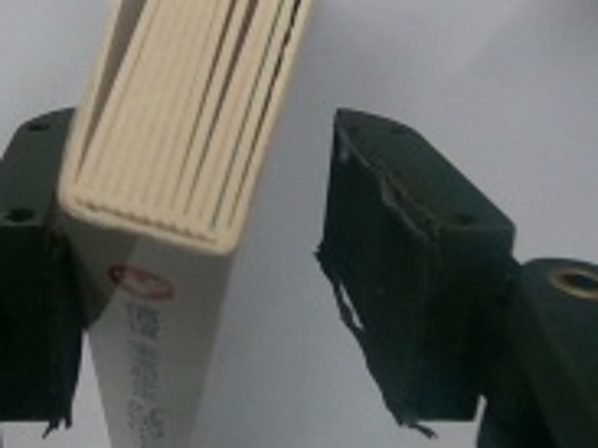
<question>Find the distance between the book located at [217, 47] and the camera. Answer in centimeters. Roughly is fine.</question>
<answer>Approximately 7 cm.</answer>
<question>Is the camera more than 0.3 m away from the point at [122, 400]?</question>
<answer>Nope.</answer>
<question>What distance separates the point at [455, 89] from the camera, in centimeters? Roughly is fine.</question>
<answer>Approximately 25 cm.</answer>
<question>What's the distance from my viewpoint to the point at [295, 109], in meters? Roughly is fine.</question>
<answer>Approximately 0.23 m.</answer>
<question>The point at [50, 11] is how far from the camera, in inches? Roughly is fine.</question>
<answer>Approximately 9 in.</answer>
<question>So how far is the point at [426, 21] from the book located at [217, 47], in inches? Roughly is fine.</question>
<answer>Approximately 8 in.</answer>
